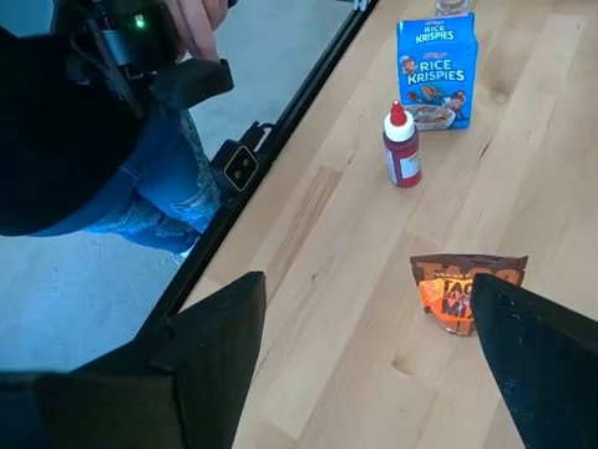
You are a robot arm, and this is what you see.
Q1. To measure how far the brown packet at x=445, y=272 is from the gripper, holding the tape's zero end at the brown packet at x=445, y=272, which way would the tape run as seen from the camera, right or left?
A1. left

Q2. If the blue cereal box at x=437, y=43 swapped spots with whatever lies at the centre of the frame, would the blue cereal box at x=437, y=43 head right or left?
A2. left

